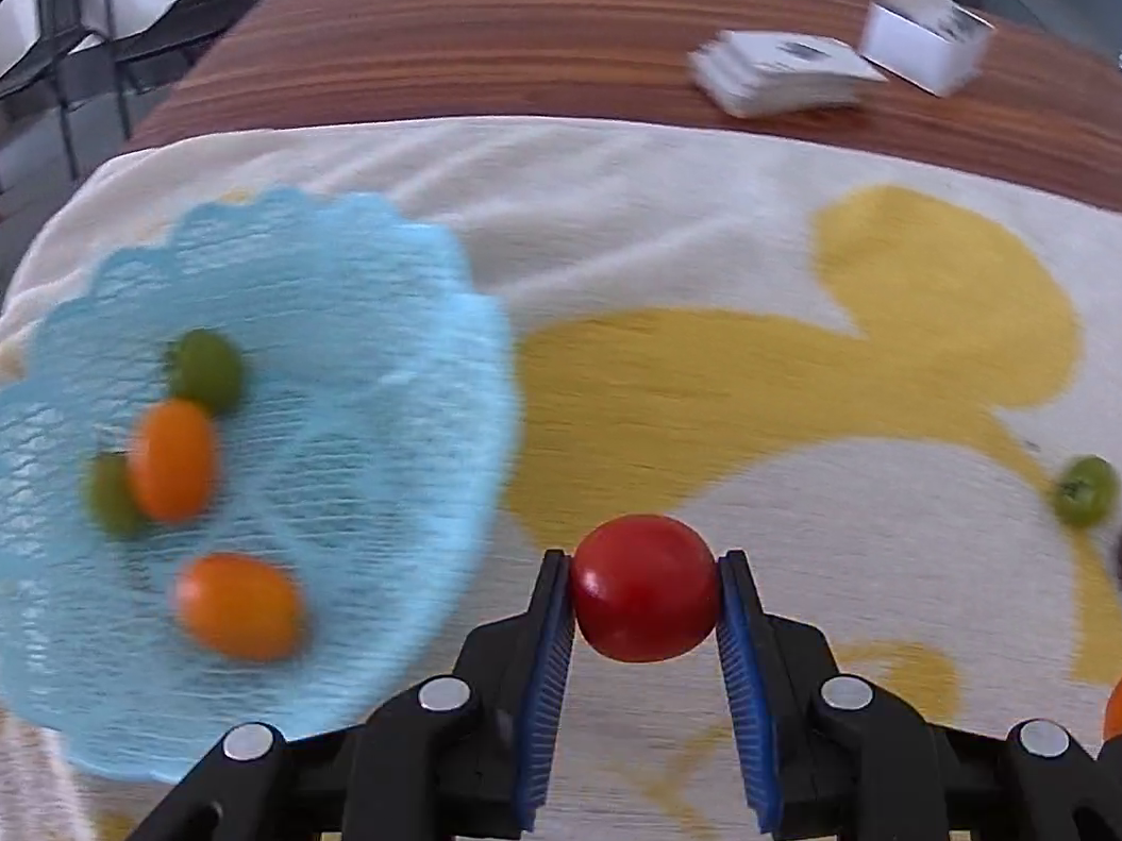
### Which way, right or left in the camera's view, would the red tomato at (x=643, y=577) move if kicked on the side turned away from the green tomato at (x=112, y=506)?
Left.

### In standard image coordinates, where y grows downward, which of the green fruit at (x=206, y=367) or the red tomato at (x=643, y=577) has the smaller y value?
The green fruit.

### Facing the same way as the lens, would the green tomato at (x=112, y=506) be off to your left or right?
Left.

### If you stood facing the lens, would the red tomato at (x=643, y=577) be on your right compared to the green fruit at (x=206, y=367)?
No.

